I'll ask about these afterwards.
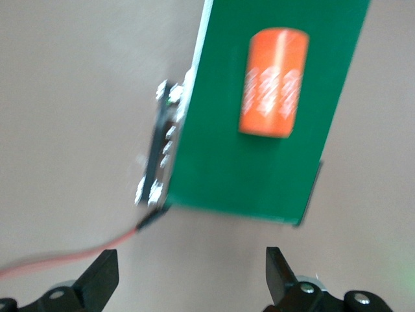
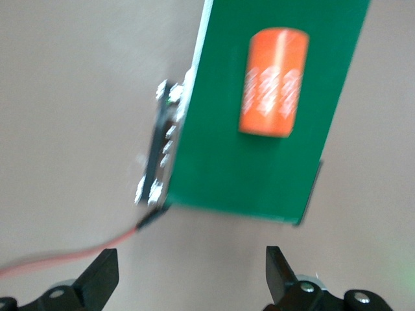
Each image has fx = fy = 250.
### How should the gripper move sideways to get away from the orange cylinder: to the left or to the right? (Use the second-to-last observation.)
left

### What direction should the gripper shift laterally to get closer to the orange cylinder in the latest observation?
right

